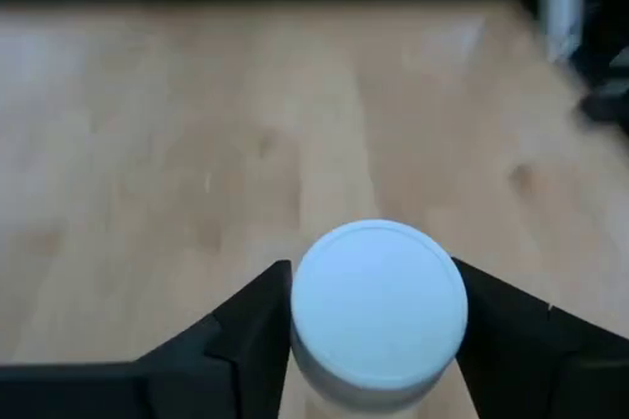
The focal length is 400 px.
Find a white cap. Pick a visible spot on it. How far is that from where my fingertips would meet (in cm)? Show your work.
Where the fingertips would meet: pixel (362, 271), depth ≈ 11.0 cm
White cap: pixel (378, 302), depth ≈ 8.2 cm
Forward = object depth - fingertip depth = 8.2 - 11.0 = -2.8 cm
Right of the fingertips ≈ 0.1 cm
Down from the fingertips ≈ 0.2 cm
Total distance = sqrt(forward^2 + right^2 + down^2) = sqrt((-2.8)^2 + 0.1^2 + 0.2^2) = 2.8 cm
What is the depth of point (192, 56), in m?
0.355
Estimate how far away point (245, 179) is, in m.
0.262
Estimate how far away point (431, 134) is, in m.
0.291
